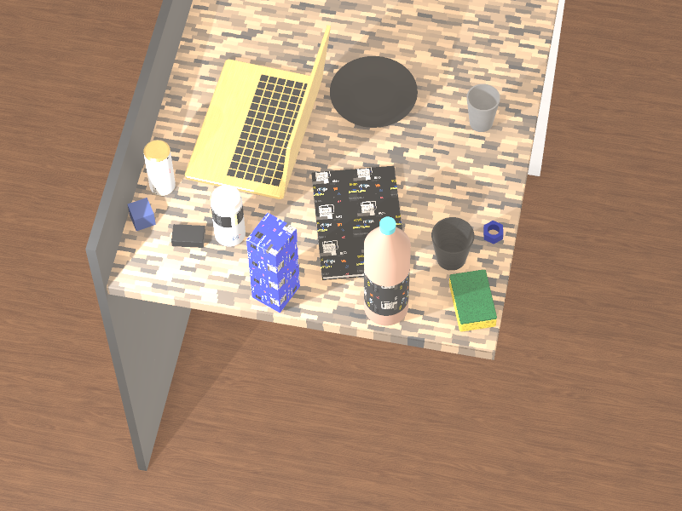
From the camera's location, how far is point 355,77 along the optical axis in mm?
4111

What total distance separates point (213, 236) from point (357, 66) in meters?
0.506

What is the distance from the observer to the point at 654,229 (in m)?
4.928

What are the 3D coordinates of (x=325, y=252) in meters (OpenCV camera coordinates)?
(-0.032, -0.006, 3.885)

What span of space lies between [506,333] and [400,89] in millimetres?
919

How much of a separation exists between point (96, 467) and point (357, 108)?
1151 millimetres

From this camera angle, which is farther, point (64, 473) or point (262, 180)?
point (64, 473)

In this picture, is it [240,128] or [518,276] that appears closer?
[240,128]

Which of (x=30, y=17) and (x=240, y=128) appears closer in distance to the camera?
(x=240, y=128)

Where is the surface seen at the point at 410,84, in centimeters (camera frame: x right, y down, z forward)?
(14.7, -36.0, 408.9)

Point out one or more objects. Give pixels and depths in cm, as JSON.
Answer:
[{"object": "book", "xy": [351, 215], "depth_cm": 392.9}, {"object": "sponge", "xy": [472, 300], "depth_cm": 379.7}]

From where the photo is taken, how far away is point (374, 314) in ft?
12.427

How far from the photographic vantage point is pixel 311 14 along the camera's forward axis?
4207 mm

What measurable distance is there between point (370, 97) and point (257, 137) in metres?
0.259

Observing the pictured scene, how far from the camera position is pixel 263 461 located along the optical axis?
4610 mm

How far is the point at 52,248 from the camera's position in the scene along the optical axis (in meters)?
4.919

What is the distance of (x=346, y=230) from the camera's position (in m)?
3.911

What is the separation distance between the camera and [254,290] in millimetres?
3817
